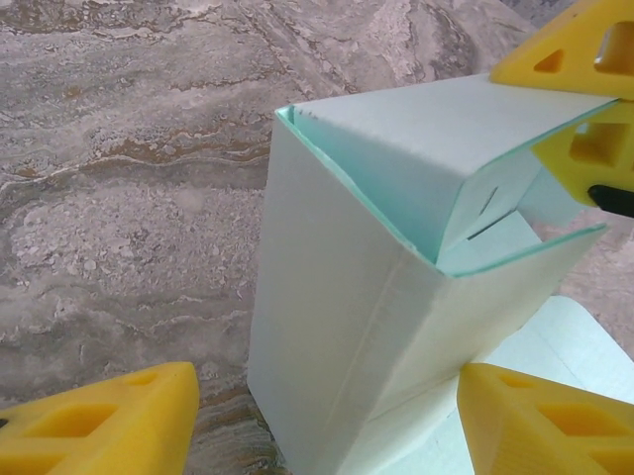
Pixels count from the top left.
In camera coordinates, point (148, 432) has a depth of 0.070 metres.
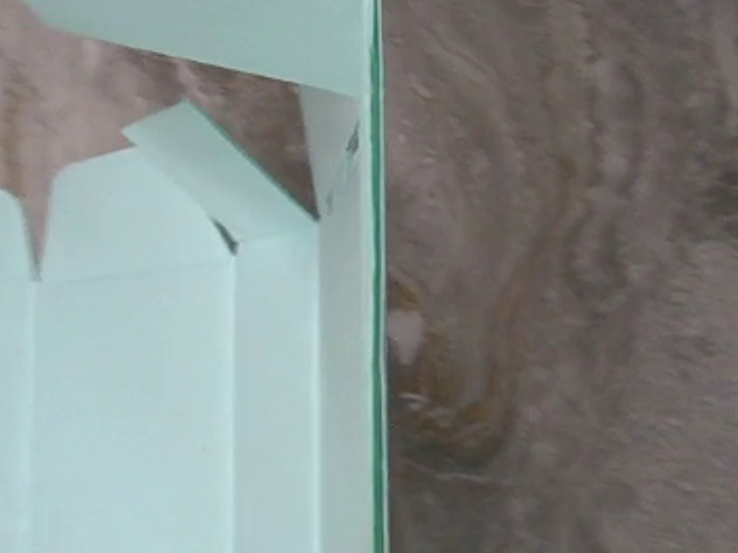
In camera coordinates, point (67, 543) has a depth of 0.284 metres.
